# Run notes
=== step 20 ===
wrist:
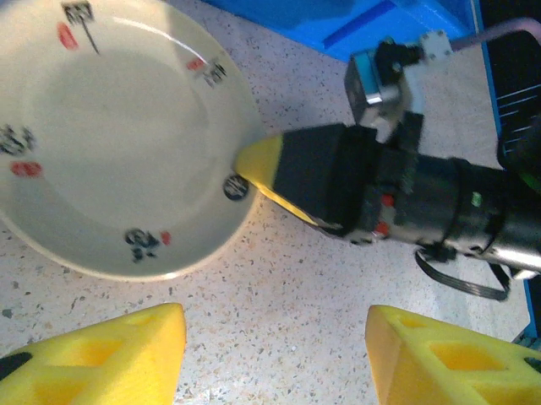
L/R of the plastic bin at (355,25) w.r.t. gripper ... Right.
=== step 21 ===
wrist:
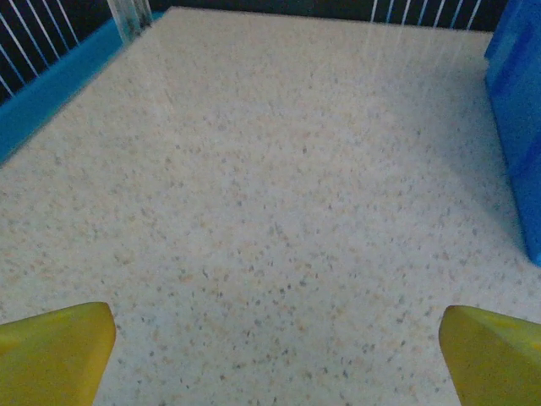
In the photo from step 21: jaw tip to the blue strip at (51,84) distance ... 38.9 cm.
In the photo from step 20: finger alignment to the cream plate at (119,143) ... Left by 8.6 cm; up by 2.0 cm.
